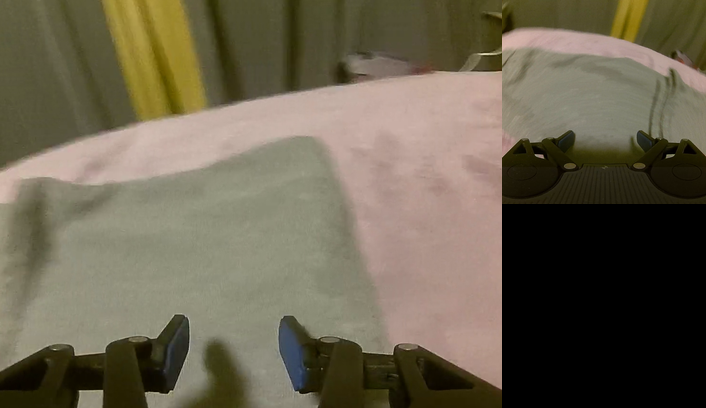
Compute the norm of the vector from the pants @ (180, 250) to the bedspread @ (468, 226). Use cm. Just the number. 20.5
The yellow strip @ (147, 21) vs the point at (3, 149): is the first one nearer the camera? Yes
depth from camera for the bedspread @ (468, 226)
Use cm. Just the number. 23.0
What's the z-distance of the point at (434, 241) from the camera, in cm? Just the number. 22.9
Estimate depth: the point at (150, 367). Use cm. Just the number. 8.9
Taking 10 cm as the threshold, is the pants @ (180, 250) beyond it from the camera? Yes
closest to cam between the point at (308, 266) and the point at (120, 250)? point at (308, 266)
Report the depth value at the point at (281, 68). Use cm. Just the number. 115.8
